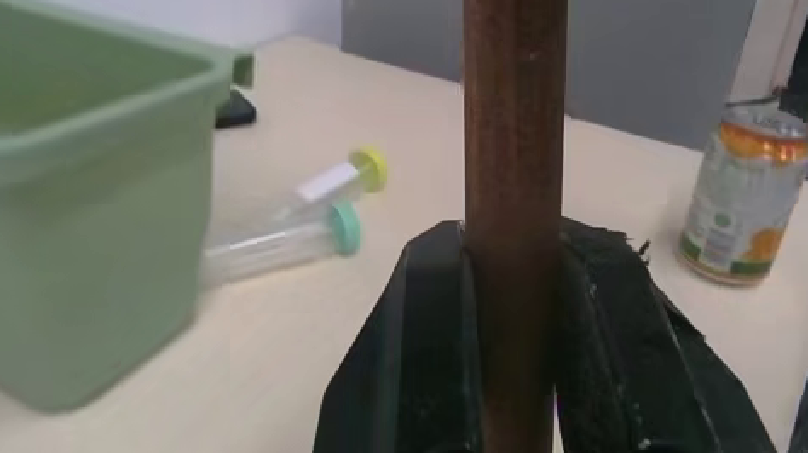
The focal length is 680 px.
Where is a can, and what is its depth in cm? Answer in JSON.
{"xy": [757, 159], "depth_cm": 38.3}
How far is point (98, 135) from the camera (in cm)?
23.9
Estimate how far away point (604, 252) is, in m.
0.08
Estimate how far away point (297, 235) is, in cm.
40.8
